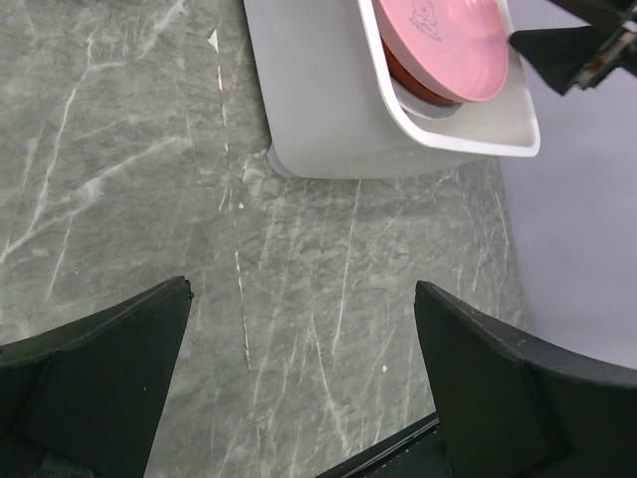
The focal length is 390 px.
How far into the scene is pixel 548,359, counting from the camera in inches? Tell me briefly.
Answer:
Maybe 3.0 inches.
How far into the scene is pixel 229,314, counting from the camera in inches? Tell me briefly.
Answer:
Maybe 13.0 inches.
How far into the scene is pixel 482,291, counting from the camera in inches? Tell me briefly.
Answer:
Maybe 24.6 inches.
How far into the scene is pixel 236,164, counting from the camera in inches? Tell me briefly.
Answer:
Maybe 14.2 inches.
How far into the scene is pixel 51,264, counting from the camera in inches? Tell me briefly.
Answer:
Maybe 10.0 inches.
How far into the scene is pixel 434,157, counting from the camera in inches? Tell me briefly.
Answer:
Maybe 13.6 inches.
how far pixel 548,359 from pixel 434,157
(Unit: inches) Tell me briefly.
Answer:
Around 11.5 inches, point to point.
